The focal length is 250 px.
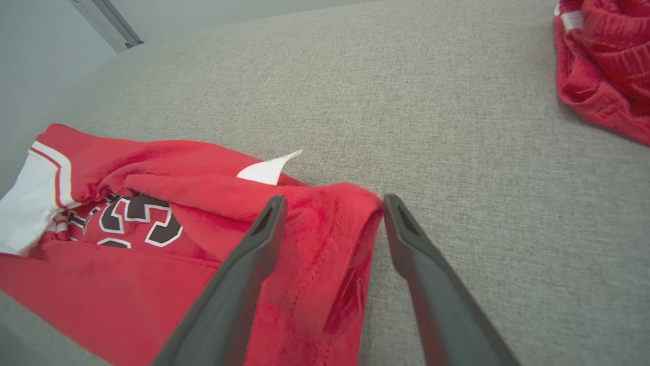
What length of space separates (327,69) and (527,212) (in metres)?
0.198

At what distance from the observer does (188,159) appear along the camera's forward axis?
0.640ft

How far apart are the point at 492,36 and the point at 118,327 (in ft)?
1.211

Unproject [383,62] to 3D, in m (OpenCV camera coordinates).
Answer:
(0.054, -0.109, 0.228)

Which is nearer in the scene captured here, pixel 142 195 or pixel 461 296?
pixel 461 296

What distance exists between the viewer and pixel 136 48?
483 millimetres

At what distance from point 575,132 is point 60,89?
1147 millimetres

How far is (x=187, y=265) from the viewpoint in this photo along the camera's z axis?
0.519 feet

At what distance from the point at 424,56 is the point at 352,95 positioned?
2.98 inches

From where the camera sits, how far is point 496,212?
13.7 cm

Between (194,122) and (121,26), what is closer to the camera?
(194,122)

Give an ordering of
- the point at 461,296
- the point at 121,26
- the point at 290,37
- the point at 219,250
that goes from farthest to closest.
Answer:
the point at 121,26, the point at 290,37, the point at 219,250, the point at 461,296

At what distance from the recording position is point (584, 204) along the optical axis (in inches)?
5.02

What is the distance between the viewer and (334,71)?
0.239 m

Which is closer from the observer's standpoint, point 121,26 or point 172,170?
point 172,170

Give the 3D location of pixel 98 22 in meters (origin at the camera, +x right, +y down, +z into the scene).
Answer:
(-0.776, -0.543, 0.810)

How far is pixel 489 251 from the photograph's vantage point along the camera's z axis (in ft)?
0.420

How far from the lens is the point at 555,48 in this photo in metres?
0.191

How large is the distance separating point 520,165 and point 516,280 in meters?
0.068

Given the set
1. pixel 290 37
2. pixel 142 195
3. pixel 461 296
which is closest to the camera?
pixel 461 296

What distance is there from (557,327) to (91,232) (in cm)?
31.4

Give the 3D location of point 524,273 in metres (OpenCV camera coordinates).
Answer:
(0.098, 0.045, 0.120)

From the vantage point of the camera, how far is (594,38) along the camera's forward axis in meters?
0.140
